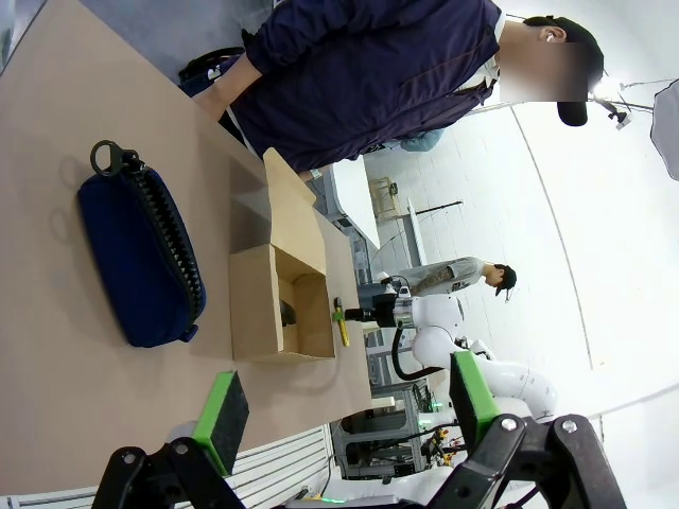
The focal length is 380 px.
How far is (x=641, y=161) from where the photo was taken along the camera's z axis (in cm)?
355.3

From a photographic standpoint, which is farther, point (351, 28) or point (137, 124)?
point (351, 28)

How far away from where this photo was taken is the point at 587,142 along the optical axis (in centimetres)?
393.8

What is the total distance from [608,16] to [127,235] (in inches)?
246.79

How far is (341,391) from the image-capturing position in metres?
0.99

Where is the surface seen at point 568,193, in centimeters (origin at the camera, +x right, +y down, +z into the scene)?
(267.3, -78.3, 393.9)

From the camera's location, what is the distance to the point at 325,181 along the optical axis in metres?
1.42

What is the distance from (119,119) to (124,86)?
0.202 ft

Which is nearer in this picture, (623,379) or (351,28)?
(351,28)

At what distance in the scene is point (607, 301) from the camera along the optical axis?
3454 millimetres

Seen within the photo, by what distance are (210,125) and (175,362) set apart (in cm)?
44.4

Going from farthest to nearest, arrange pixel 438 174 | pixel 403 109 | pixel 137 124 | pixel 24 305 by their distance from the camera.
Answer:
pixel 438 174 > pixel 403 109 > pixel 137 124 > pixel 24 305

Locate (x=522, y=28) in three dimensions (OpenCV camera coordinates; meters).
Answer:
(0.407, -0.521, 0.684)

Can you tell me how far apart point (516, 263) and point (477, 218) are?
71.2cm

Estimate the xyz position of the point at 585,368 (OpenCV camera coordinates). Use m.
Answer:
(2.575, 1.146, 3.377)

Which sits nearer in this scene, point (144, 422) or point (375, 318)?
point (144, 422)

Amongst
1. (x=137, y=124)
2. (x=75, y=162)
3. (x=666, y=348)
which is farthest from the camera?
(x=666, y=348)

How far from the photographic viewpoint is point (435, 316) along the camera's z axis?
0.96m

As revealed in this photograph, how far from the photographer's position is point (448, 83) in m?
0.74

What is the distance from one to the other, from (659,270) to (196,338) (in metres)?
4.60

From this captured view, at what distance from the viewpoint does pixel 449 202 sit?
4588 mm

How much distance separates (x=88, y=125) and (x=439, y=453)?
300.0 cm

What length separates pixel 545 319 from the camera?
12.308 ft
